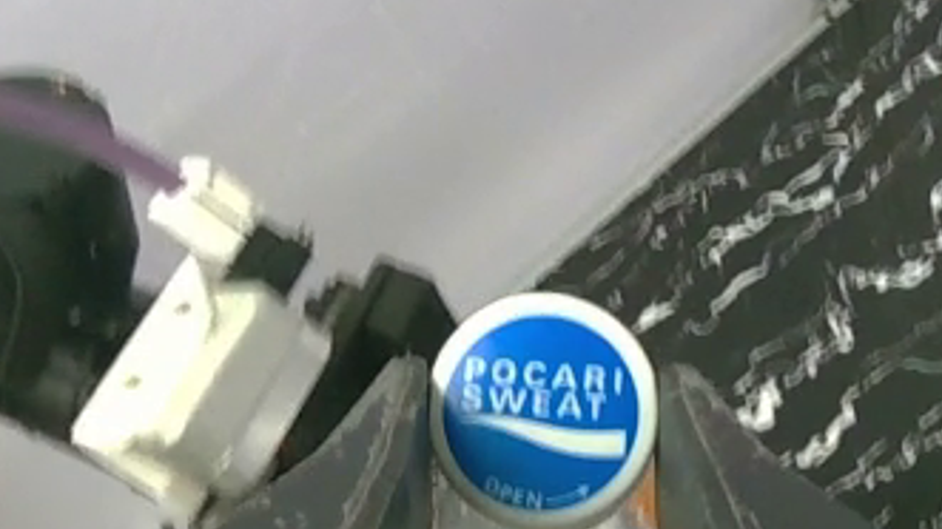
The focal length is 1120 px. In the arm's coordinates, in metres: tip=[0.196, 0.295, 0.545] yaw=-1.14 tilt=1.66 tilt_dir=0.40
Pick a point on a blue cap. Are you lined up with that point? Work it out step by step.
Blue cap: at (542, 379)
Where the gripper would land if lowered vertically: (550, 381)
Offset right in the image ~ 0.003 m
Offset up in the image ~ -0.008 m
Image right, in the arm's axes = (cos(yaw), sin(yaw)) = (cos(-1.14), sin(-1.14)) = (0.418, -0.909)
Image up, in the arm's axes = (-sin(yaw), cos(yaw)) = (0.909, 0.418)
Move = offset right * image right + offset up * image up = 0.003 * (0.418, -0.909) + (-0.008) * (0.909, 0.418) = (-0.006, -0.006) m
Target = tip + move = (0.196, 0.295) + (-0.006, -0.006) = (0.190, 0.289) m
Length of the move = sqrt((-0.006)**2 + (-0.006)**2) = 0.008 m
Lined up (within 0.02 m)? 0.008 < 0.02, so yes
